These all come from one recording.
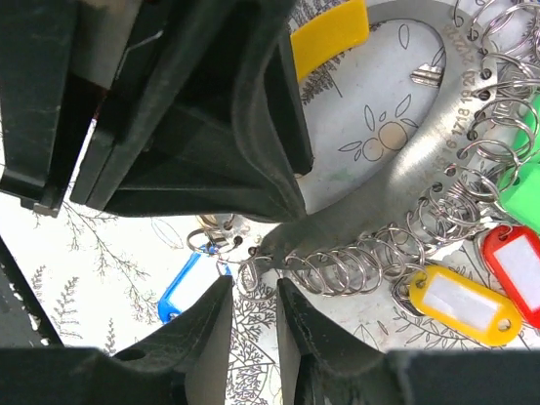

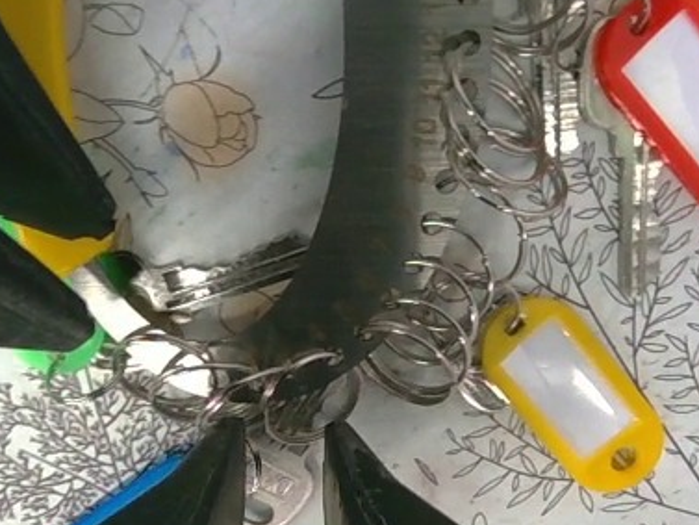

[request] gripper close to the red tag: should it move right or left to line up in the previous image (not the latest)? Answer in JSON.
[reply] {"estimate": "right"}
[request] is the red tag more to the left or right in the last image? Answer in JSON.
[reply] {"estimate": "right"}
